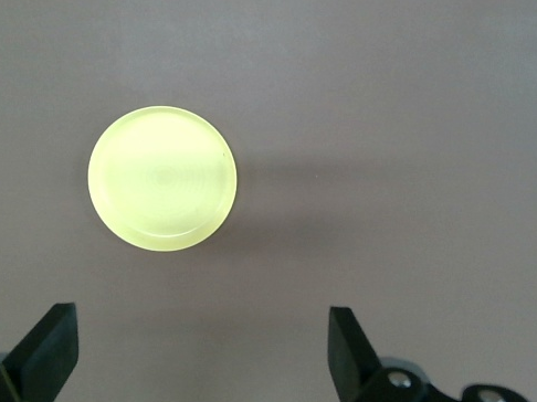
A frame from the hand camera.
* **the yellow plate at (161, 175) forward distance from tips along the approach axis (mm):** 387
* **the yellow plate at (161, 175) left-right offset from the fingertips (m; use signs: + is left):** 0.079
